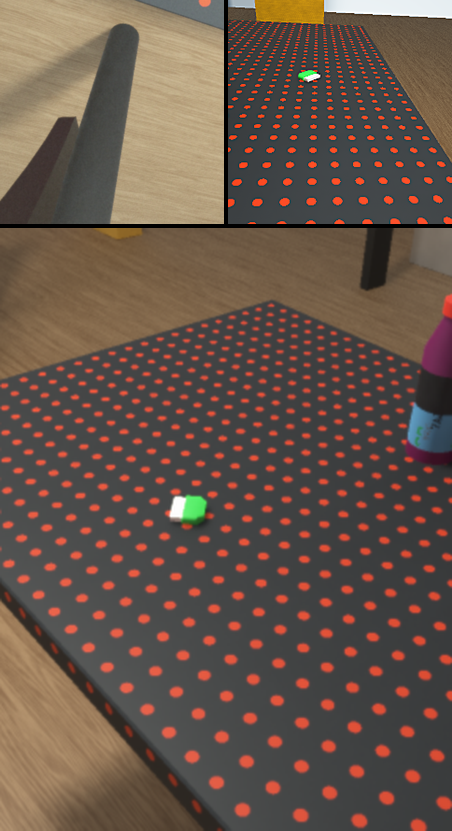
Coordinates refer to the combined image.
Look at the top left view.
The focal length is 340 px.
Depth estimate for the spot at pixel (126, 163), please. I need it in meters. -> I'd estimate 1.37 metres.
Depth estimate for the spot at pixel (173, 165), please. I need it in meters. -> I'd estimate 1.35 metres.
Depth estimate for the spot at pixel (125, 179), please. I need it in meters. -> I'd estimate 1.43 metres.
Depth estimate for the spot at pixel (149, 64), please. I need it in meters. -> I'd estimate 1.05 metres.
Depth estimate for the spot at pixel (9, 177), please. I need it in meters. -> I'd estimate 1.50 metres.
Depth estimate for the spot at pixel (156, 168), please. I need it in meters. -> I'd estimate 1.37 metres.
